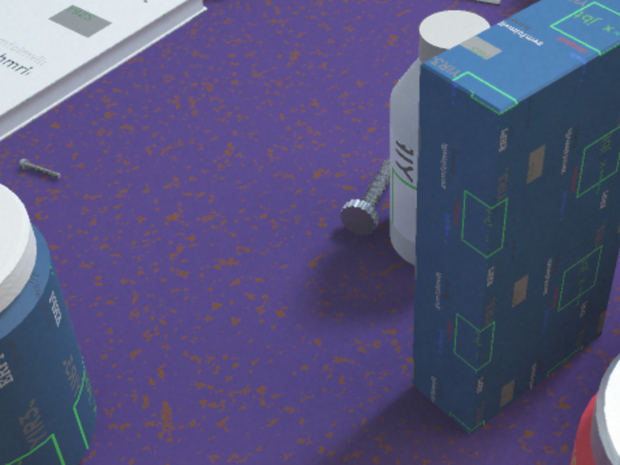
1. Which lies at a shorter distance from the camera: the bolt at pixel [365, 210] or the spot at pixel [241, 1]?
The bolt at pixel [365, 210] is in front.
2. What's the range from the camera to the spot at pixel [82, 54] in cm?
It's roughly 63.6 centimetres from the lens.
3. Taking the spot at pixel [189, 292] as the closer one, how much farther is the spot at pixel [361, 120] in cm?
9.2 centimetres more distance.
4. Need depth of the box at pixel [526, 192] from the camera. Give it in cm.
Close to 36.2 centimetres.
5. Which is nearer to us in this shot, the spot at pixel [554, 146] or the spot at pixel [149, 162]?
The spot at pixel [554, 146] is in front.
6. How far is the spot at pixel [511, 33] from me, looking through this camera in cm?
I'd estimate 35.6 centimetres.
